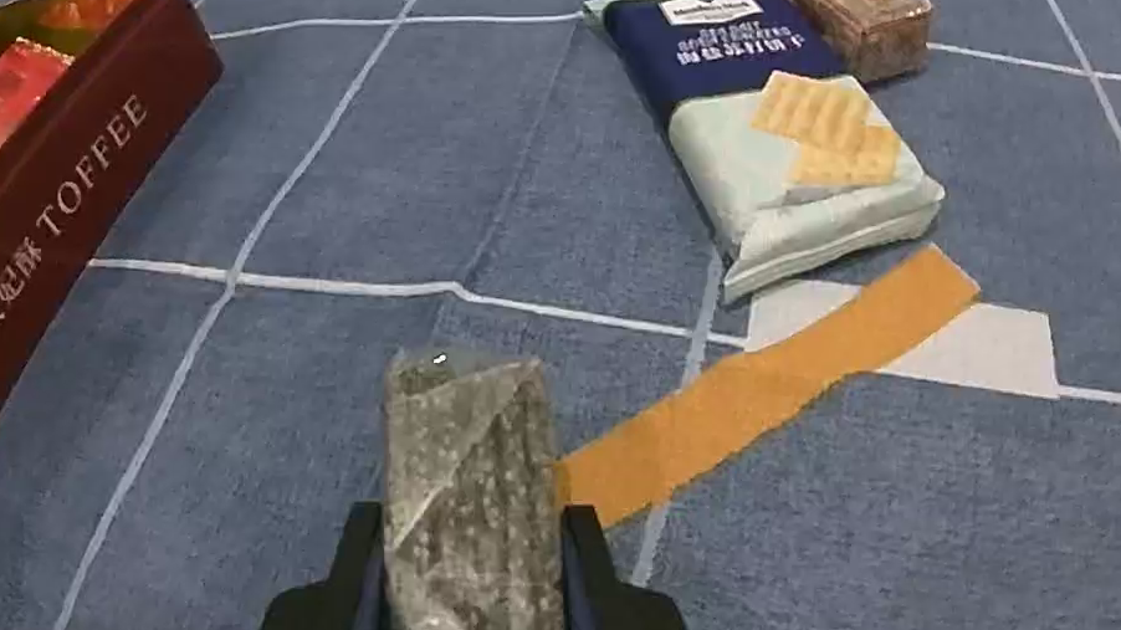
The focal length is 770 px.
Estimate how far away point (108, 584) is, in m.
0.15
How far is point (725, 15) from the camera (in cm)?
20.1
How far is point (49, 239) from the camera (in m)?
0.21
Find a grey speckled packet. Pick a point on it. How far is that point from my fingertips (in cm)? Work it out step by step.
Where the fingertips would meet: at (474, 534), depth: about 12.9 cm
Grey speckled packet: at (472, 510), depth: about 11.1 cm
Ahead = object depth - fingertip depth = 11.1 - 12.9 = -1.8 cm
Right of the fingertips: about 0.0 cm
Down from the fingertips: about -0.9 cm
Distance = sqrt(ahead^2 + right^2 + down^2) = sqrt((-1.8)^2 + 0.0^2 + (-0.9)^2) = 2.0 cm
